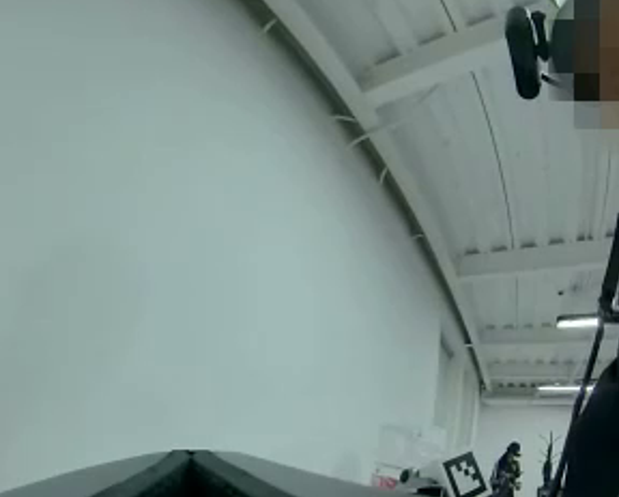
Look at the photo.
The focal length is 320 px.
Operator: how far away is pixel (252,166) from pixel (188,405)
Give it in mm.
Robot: 784 mm
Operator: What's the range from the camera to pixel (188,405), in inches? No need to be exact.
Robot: 27 in
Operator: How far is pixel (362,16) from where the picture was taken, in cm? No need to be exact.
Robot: 150 cm
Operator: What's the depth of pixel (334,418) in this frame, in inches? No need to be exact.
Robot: 50 in
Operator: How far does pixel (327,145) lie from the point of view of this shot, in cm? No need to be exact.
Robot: 166 cm
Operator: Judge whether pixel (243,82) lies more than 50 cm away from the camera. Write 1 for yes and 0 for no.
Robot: 1
